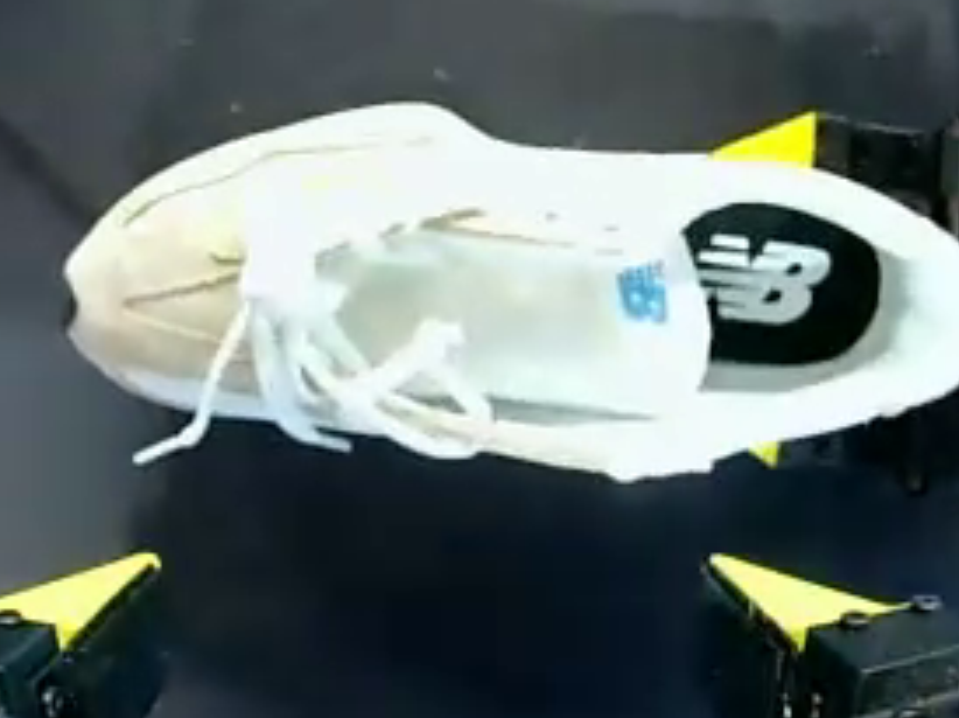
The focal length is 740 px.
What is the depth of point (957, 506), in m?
0.282
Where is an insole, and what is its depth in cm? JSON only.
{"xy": [796, 288], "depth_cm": 23.4}
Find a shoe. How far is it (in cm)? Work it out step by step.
Position in the image: (435, 288)
Edge pixels: (520, 457), (532, 149)
Size in pixels = √((532 − 520)² + (457 − 149)²) = 308 px
Actual size ≈ 7.7 cm
Distance from the camera = focal length × actual size / size in pixels = 740 × 7.7 / 308 = 18.5 cm
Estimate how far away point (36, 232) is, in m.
0.284
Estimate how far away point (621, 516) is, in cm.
28.7
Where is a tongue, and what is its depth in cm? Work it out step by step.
Position in the image: (575, 327)
Edge pixels: (339, 316), (707, 327)
Size in pixels = √((707 − 339)² + (327 − 316)²) = 368 px
Actual size ≈ 10.1 cm
Distance from the camera = focal length × actual size / size in pixels = 740 × 10.1 / 368 = 20.3 cm
